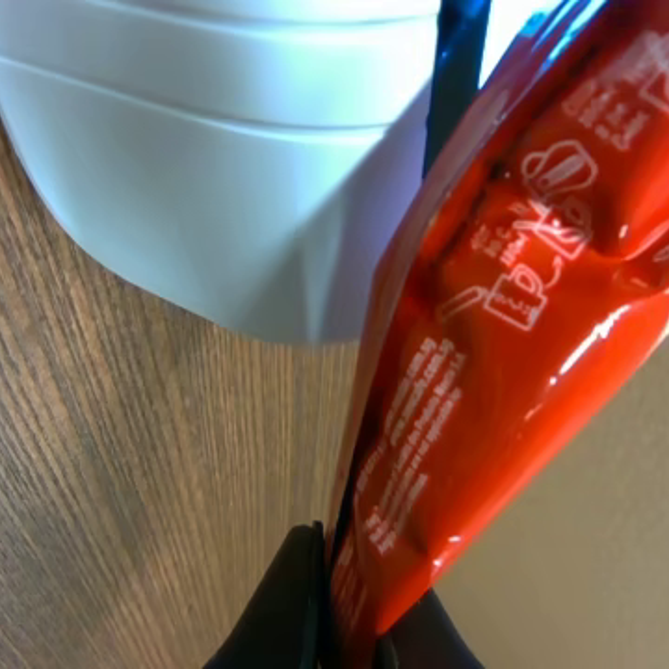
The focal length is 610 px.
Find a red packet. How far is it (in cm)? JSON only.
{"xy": [575, 279], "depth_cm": 5.5}
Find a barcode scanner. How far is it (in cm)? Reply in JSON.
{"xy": [223, 151], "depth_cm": 6.5}
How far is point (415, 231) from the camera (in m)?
0.063
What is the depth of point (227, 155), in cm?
6.5
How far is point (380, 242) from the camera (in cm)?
7.5
